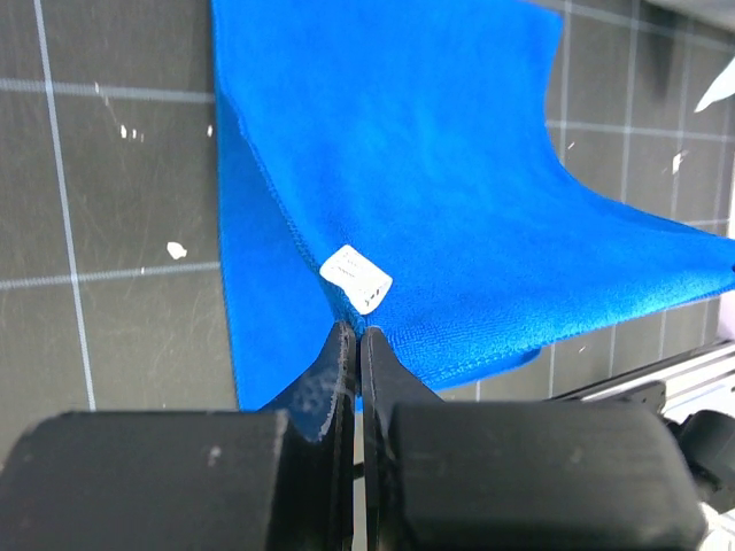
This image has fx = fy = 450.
Depth estimate for the spot at pixel (612, 338), please. (in centimeters) A rough figure will do.

53 cm

What's the range from the camera to the spot at pixel (157, 233) (centimeters)? A rough figure will do.

29 cm

Estimate depth: the spot at pixel (241, 28). (in centimeters) A rough figure will do.

29 cm

